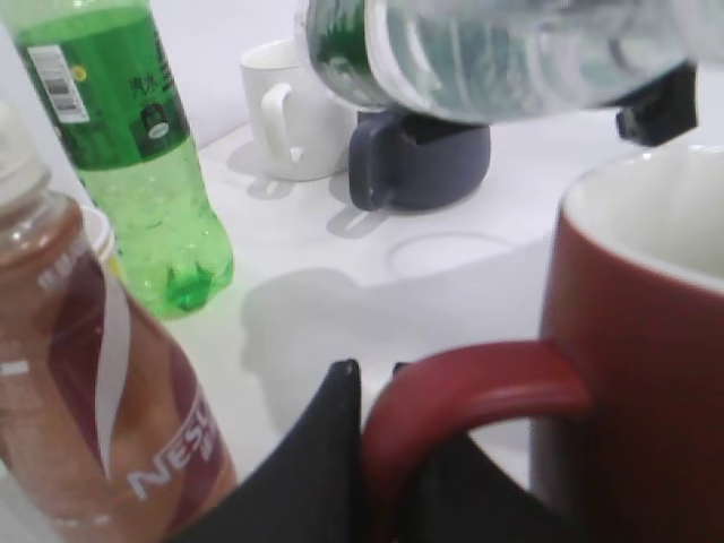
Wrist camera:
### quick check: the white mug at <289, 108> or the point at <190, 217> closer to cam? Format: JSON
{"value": "point at <190, 217>"}

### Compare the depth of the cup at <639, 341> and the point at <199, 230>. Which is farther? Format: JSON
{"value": "point at <199, 230>"}

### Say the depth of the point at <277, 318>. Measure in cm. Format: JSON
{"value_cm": 29.4}

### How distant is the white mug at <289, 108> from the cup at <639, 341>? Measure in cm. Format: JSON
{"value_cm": 34.4}

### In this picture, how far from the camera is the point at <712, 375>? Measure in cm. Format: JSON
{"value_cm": 6.2}

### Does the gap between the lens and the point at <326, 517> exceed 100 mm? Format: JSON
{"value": false}

